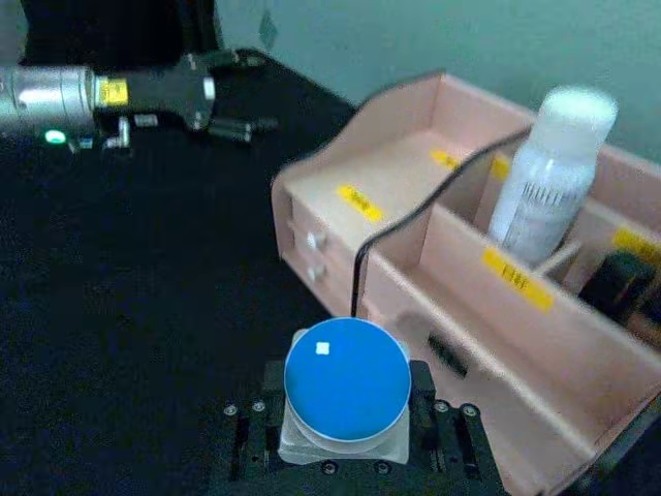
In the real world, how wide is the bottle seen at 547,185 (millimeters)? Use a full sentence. The bottle seen at 547,185 has a width of 44 millimeters.
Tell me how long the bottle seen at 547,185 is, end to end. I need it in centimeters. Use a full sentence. The true length of the bottle seen at 547,185, not its pixel size, is 10.1 centimeters.
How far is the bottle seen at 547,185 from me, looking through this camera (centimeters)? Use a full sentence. In camera coordinates, the bottle seen at 547,185 has a depth of 22.4 centimeters.
